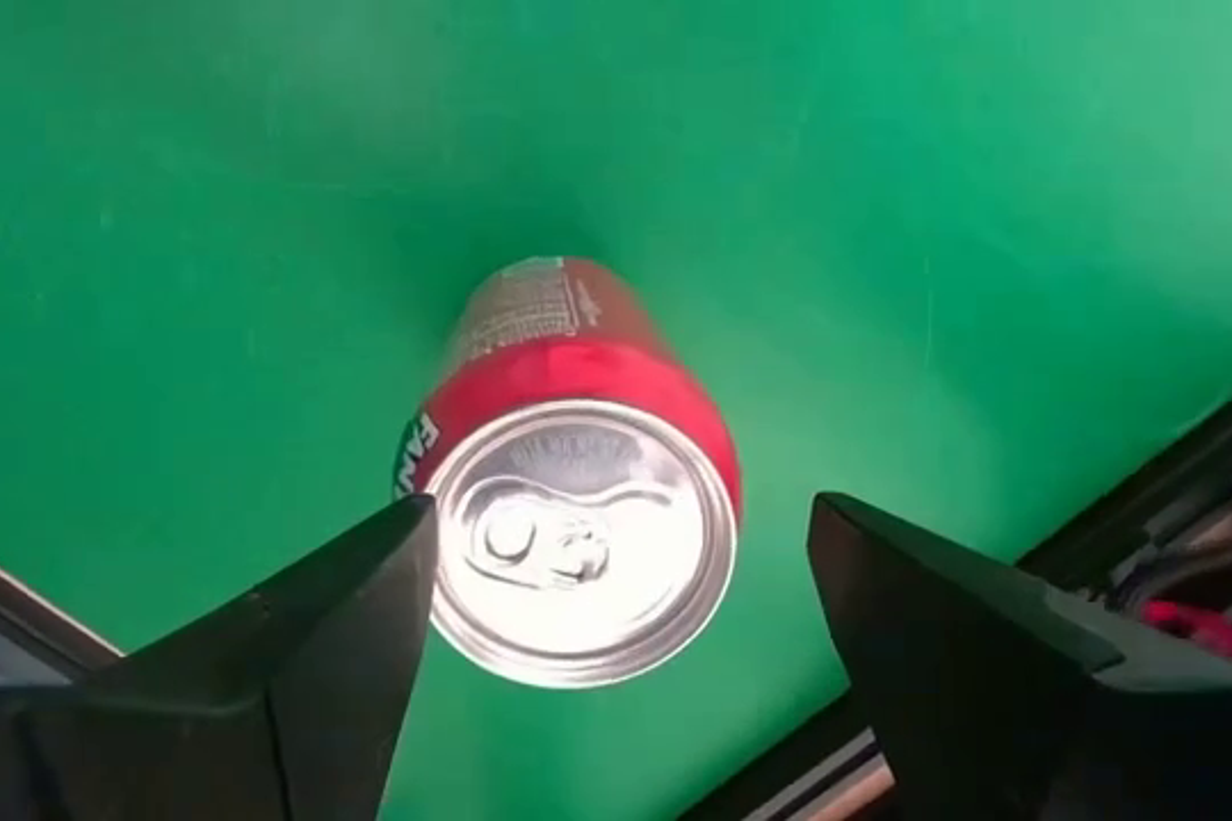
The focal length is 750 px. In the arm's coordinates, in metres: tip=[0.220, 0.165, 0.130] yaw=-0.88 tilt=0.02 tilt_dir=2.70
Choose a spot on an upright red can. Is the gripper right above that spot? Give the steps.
Upright red can: pixel (576, 493)
Where the gripper would land: (634, 487)
Gap right in the picture ≈ -0.010 m
Gap up in the picture ≈ -0.001 m
Picture right, in the arm's axes = (cos(yaw), sin(yaw)) = (cos(-0.88), sin(-0.88)) = (0.637, -0.771)
Picture up, in the arm's axes = (-sin(yaw), cos(yaw)) = (0.771, 0.637)
Move = gap right × picture right + gap up × picture up = -0.010 × (0.637, -0.771) + (-0.001) × (0.771, 0.637) = (-0.007, 0.007) m
New position = tip + move = (0.220, 0.165) + (-0.007, 0.007) = (0.213, 0.172) m
Distance to move = √((-0.007)² + 0.007²) = 0.010 m
Lined up (within 0.02 m)? 0.010 < 0.02, so yes
